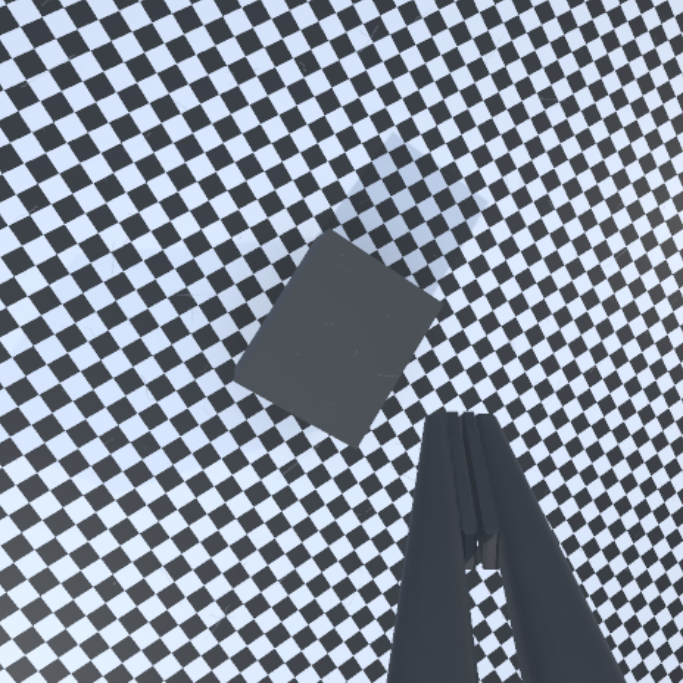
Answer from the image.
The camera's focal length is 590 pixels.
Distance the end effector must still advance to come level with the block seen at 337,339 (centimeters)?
About 10.3cm.
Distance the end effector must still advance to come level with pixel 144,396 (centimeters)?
About 11.8cm.
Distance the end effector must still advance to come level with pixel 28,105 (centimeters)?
About 13.9cm.
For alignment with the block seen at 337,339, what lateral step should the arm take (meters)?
Left 0.038m.
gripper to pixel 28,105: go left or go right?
Left.
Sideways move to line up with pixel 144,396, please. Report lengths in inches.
Left 4.9in.
